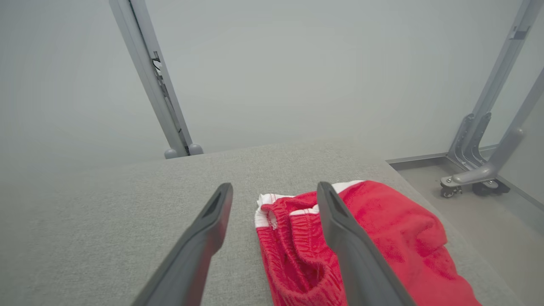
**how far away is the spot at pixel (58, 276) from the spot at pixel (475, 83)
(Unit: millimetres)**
1040 mm

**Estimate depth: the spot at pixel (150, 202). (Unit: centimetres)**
26.6 cm

